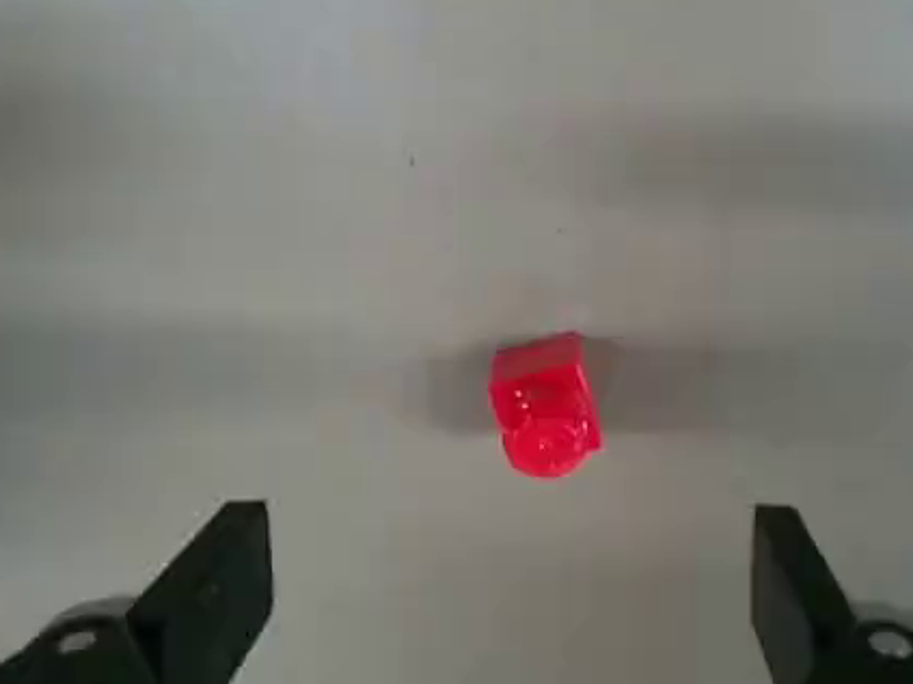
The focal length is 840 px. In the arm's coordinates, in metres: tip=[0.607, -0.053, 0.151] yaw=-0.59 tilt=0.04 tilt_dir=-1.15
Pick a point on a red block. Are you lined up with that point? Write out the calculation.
Red block: pixel (540, 391)
Going straight down, the gripper lands at: (529, 322)
Offset right in the picture: about 0.004 m
Offset up in the picture: about -0.014 m
Picture right, in the arm's axes = (cos(yaw), sin(yaw)) = (cos(-0.59), sin(-0.59)) = (0.831, -0.556)
Picture up, in the arm's axes = (-sin(yaw), cos(yaw)) = (0.556, 0.831)
Move = offset right * picture right + offset up * picture up = 0.004 * (0.831, -0.556) + (-0.014) * (0.556, 0.831) = (-0.004, -0.014) m
Target = tip + move = (0.607, -0.053) + (-0.004, -0.014) = (0.603, -0.067) m
Length of the move = sqrt((-0.004)^2 + (-0.014)^2) = 0.015 m
Lined up (within 0.02 m)? 0.015 < 0.02, so yes
